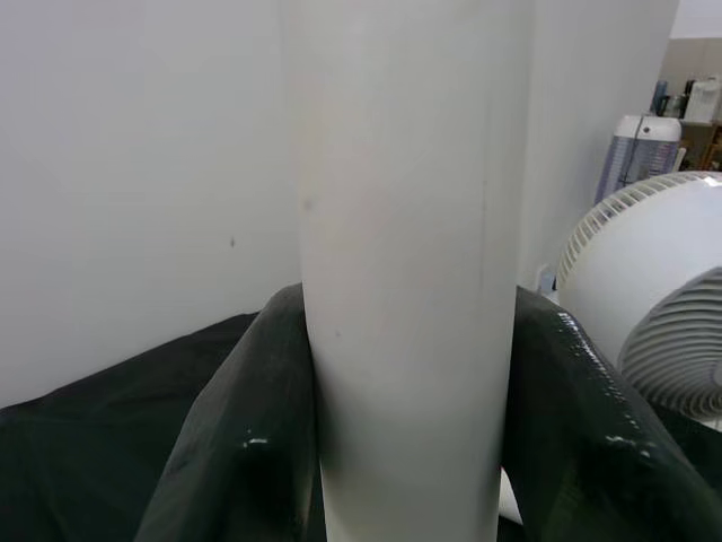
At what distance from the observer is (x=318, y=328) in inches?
2.72

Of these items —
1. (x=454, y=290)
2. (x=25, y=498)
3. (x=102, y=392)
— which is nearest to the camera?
(x=454, y=290)

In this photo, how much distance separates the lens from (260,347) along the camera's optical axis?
0.07 metres

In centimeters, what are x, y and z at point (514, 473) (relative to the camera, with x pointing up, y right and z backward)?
(-3.3, 2.5, -7.2)

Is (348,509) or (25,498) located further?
(25,498)

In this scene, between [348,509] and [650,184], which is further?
[650,184]

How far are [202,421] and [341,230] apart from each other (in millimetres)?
31

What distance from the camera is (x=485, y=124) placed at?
0.193 feet

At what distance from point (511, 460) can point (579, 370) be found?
2.2 centimetres

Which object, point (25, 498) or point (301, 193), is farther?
point (25, 498)

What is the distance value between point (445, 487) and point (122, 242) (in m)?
0.46

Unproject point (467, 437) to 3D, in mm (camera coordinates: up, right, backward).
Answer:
(-26, 16, -68)

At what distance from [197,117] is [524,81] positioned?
470mm

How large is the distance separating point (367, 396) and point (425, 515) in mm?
24

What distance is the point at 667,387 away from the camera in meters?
0.46

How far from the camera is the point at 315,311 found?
0.07 metres

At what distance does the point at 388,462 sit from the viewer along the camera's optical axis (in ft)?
0.23

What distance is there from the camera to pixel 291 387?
0.202 feet

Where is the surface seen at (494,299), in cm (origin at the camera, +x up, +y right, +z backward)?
(-0.5, 1.9, -6.4)

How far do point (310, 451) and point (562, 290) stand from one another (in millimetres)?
519

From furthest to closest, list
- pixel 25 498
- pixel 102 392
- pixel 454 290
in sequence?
pixel 102 392 → pixel 25 498 → pixel 454 290

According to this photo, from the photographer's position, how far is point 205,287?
53.6 centimetres

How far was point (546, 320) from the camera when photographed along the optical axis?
0.228 ft
